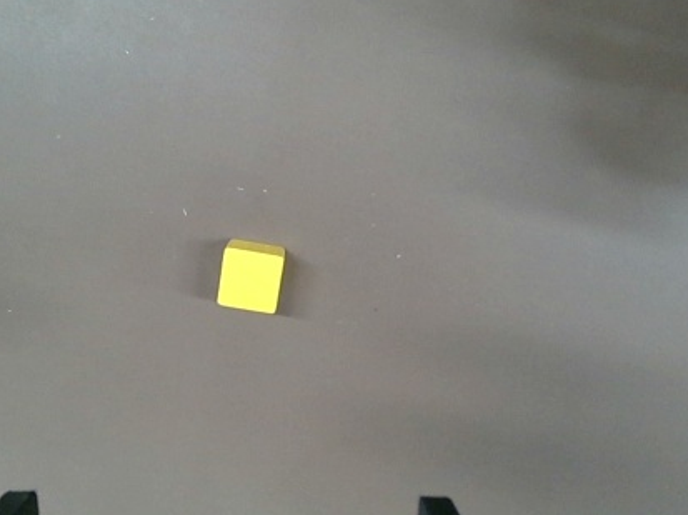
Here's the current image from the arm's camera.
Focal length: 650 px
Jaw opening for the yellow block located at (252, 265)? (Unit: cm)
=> 4.9cm
